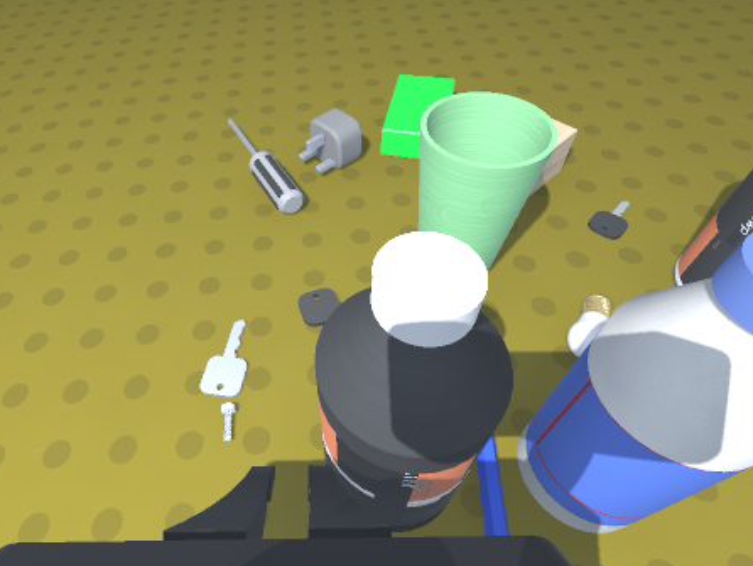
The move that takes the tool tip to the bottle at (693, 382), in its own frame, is eleven centimetres right, four centimetres up and three centimetres back.
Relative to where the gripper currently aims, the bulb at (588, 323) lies sixteen centimetres right and four centimetres up.
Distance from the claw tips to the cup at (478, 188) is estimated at sixteen centimetres.
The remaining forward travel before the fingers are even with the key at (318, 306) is fourteen centimetres.
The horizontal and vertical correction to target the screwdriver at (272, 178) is three centimetres left and thirteen centimetres up.
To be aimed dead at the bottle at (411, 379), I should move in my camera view up.
